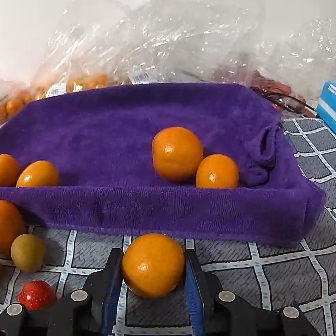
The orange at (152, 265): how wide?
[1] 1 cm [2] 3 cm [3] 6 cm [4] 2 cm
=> 2
